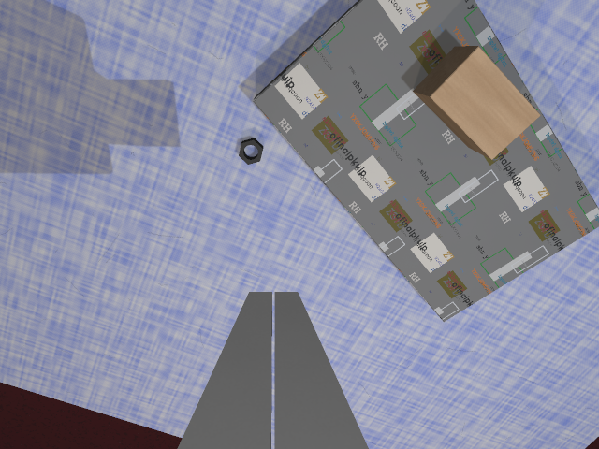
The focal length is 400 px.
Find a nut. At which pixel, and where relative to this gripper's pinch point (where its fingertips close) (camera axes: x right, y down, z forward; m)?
(245, 156), offset (-0.029, -0.077, 0.138)

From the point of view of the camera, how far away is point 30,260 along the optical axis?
321 millimetres

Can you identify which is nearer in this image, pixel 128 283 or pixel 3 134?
pixel 3 134

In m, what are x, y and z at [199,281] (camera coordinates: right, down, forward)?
(-0.085, 0.048, 0.335)

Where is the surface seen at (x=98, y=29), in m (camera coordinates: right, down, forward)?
(-0.132, -0.128, 0.255)

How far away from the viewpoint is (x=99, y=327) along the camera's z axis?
1.151ft

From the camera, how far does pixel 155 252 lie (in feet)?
1.057

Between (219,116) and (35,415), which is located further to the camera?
(35,415)

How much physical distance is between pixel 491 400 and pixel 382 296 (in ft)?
0.558

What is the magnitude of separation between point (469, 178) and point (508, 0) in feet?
0.372

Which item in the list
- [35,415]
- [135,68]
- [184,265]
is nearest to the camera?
[135,68]

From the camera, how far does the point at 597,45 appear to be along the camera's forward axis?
0.273 metres

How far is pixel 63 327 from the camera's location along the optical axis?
0.349 m

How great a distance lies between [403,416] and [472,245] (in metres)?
0.211

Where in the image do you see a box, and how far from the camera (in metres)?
[417,161], 0.270 metres

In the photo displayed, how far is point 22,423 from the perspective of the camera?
4.327 feet

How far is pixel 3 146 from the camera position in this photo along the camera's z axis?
282 millimetres

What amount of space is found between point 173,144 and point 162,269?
0.108m

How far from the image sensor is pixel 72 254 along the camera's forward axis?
1.050ft

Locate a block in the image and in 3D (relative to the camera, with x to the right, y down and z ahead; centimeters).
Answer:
(476, 100), at (9.7, -6.8, 22.3)
